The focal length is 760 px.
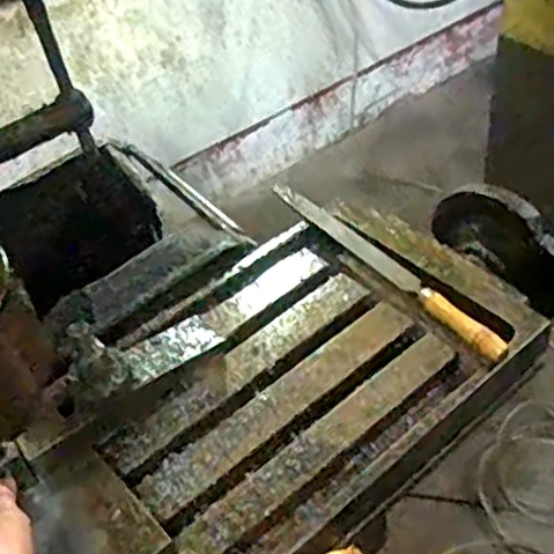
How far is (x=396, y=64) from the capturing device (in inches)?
91.01

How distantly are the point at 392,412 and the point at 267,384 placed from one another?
0.331ft

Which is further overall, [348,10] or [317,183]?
[317,183]

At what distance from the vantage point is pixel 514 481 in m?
1.43

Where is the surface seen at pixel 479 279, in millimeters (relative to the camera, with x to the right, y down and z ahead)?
(171, 2, 637)

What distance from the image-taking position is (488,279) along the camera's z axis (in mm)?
631

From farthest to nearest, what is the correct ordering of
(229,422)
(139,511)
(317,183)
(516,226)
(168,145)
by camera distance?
(317,183)
(168,145)
(516,226)
(229,422)
(139,511)

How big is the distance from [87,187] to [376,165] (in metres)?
1.69

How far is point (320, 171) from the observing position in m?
2.31

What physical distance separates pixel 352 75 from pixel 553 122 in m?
0.64

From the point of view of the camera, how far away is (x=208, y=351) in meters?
0.58

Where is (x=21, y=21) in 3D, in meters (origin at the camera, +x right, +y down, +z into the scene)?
(-0.526, -0.526, 1.560)

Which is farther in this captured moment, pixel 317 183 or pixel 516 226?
pixel 317 183

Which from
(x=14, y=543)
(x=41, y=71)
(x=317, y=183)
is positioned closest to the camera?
(x=14, y=543)

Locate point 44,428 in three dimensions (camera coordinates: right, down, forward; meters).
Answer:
(-0.160, 0.104, 0.521)

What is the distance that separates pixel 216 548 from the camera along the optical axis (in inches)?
19.40

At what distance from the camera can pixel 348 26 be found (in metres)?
2.12

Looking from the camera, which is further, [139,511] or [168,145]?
[168,145]

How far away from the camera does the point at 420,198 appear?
6.687 ft

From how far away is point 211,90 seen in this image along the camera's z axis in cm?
194.6

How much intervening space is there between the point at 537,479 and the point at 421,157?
4.160 feet

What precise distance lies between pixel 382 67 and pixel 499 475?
1333mm

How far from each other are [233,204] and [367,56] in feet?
1.94
